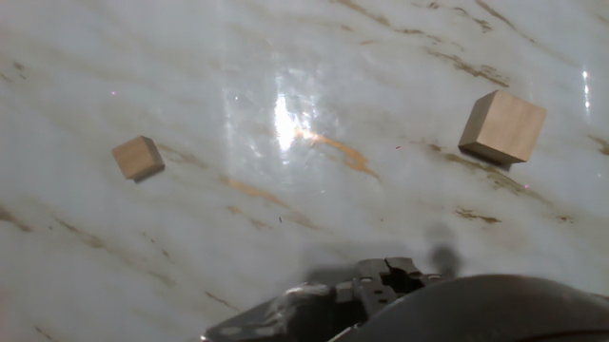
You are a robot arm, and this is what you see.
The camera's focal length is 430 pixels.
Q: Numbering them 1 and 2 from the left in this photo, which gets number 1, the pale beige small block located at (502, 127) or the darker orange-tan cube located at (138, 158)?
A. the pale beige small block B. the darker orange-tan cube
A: B
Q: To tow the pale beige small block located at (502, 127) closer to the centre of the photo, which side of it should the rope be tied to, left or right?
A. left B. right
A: A
